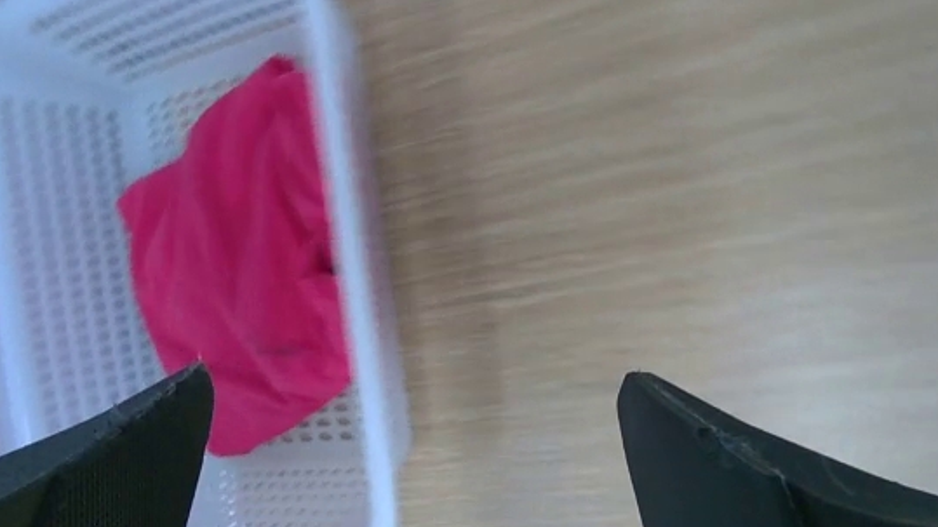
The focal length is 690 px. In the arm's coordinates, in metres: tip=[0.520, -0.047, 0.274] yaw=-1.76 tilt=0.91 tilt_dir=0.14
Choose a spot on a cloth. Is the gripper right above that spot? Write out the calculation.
Cloth: pixel (228, 226)
Going straight down, the gripper lands at: (597, 319)
Offset right in the picture: about -0.217 m
Offset up in the picture: about 0.055 m
Picture right, in the arm's axes = (cos(yaw), sin(yaw)) = (cos(-1.76), sin(-1.76)) = (-0.188, -0.982)
Picture up, in the arm's axes = (-sin(yaw), cos(yaw)) = (0.982, -0.188)
Move = offset right * picture right + offset up * picture up = -0.217 * (-0.188, -0.982) + 0.055 * (0.982, -0.188) = (0.095, 0.203) m
Goal = tip + move = (0.520, -0.047) + (0.095, 0.203) = (0.615, 0.156) m
Length of the move = sqrt(0.095^2 + 0.203^2) = 0.224 m
Lined up (within 0.02 m)? 0.224 >= 0.02, so no
